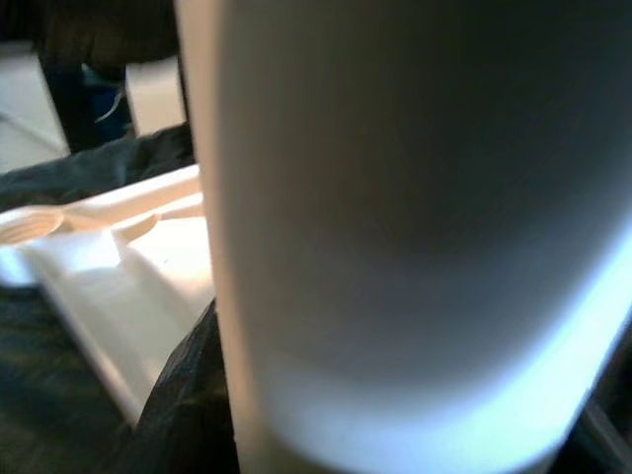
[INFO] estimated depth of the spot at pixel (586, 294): 2.2 in.
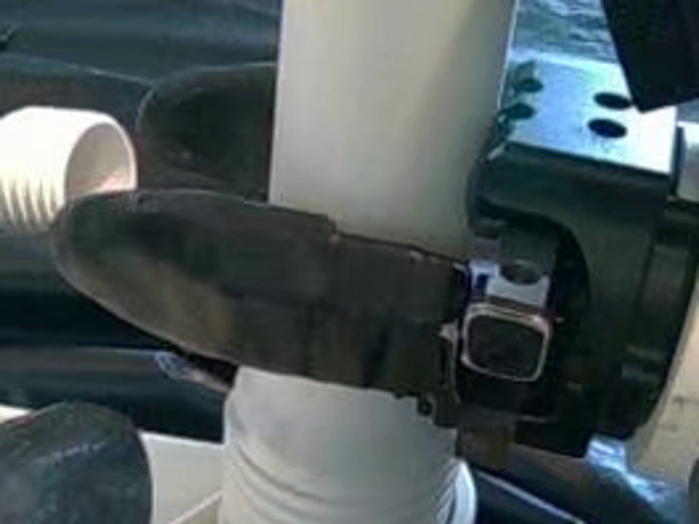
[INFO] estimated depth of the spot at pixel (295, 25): 6.5 in.
